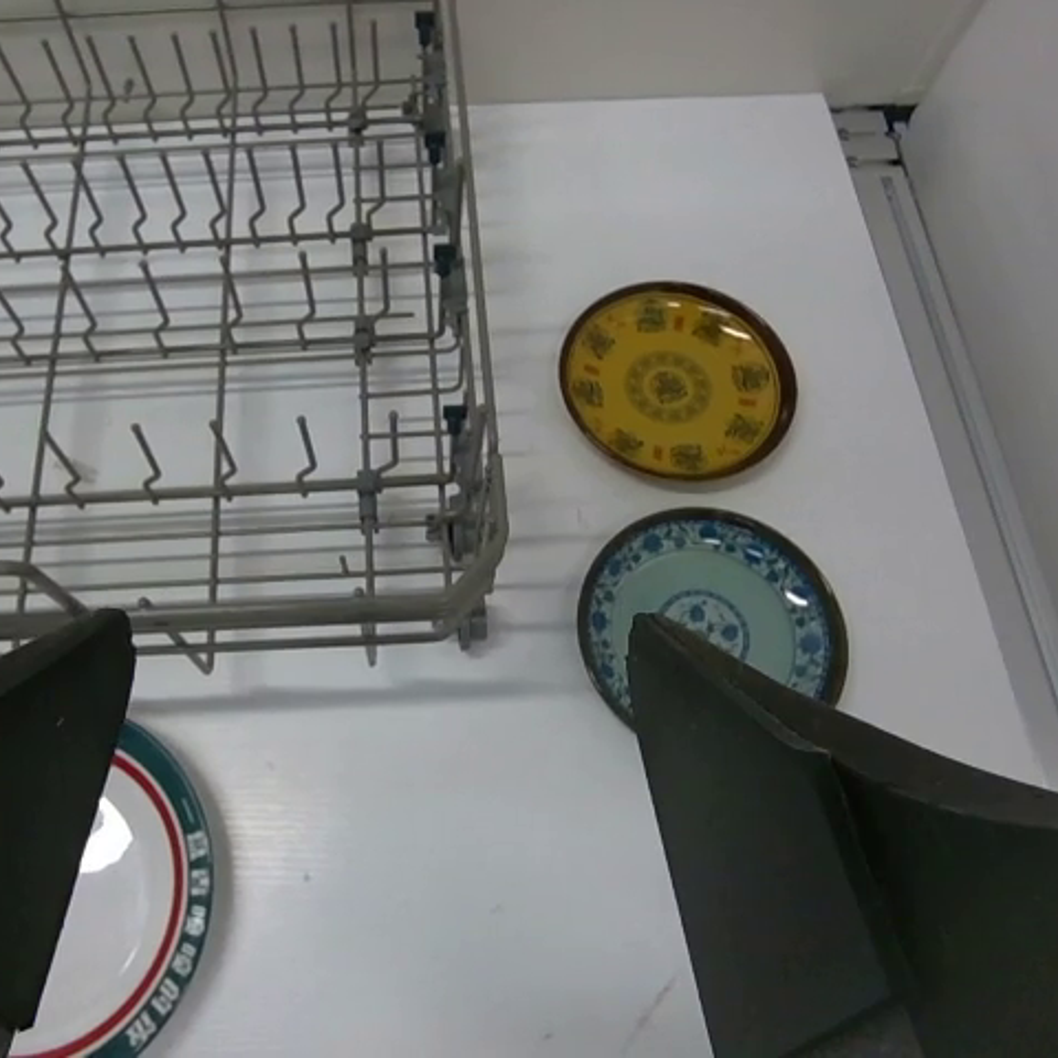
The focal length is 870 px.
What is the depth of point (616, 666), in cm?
49.0
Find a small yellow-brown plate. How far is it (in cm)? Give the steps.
Position in the image: (677, 382)
Opposite edges: (560, 382), (796, 382)
Apparent size = 796 - 560 = 236 px
Actual size ≈ 15.3 cm
Distance = focal length * actual size / apparent size = 870 * 15.3 / 236 = 56.4 cm
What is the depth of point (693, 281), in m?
0.61
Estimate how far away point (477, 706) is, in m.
0.49
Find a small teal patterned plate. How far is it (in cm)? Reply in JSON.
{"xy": [710, 611], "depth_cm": 50.5}
